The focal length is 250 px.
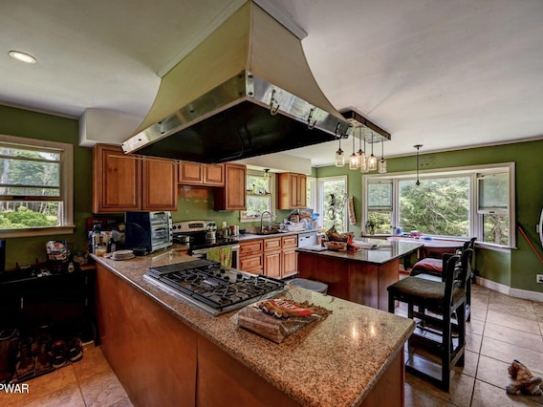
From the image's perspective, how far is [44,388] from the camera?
1931 millimetres

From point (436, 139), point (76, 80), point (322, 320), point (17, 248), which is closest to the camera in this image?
point (322, 320)

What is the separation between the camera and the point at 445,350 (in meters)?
1.91

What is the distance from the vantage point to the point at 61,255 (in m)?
2.52

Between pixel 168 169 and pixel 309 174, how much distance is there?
3.37 metres

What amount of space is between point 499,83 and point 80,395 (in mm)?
4230

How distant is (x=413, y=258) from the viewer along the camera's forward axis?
5.00 meters

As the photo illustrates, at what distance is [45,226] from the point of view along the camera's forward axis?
104 inches

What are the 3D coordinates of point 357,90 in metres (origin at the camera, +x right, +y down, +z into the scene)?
(0.76, -1.01, 2.25)

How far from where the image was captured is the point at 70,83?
2.09 meters

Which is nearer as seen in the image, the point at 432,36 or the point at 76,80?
the point at 432,36

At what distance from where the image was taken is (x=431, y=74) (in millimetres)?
2004

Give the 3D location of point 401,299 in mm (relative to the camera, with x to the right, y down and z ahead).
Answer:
(1105, 824, 2170)

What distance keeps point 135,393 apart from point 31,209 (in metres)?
2.25

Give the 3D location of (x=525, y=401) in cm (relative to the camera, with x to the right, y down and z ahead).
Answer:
(185, 145, 188)

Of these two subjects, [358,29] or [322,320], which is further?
[358,29]

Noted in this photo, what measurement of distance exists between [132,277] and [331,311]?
1345 millimetres

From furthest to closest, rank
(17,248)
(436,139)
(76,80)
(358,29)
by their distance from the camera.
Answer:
(436,139) > (17,248) > (76,80) > (358,29)

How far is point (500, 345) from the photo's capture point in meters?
2.60

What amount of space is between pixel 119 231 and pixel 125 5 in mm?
2353

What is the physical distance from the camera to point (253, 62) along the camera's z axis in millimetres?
1011

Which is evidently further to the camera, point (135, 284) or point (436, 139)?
point (436, 139)

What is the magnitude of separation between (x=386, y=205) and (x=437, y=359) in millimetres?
3587
